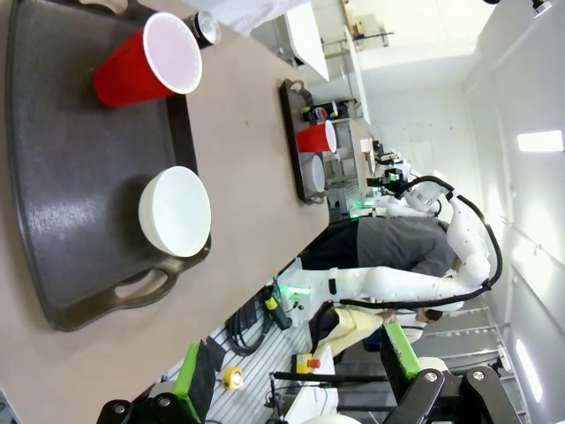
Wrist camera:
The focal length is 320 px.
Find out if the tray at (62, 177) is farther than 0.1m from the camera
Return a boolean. true
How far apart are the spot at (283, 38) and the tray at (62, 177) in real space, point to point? approximately 1.108m
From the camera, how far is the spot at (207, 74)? approximately 0.561m
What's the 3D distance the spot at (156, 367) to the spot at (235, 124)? approximately 0.479m
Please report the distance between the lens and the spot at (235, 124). approximately 0.642m
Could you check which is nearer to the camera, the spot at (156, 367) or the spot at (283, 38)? the spot at (156, 367)
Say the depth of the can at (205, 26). approximately 0.445m
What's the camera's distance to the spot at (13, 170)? approximately 0.222m
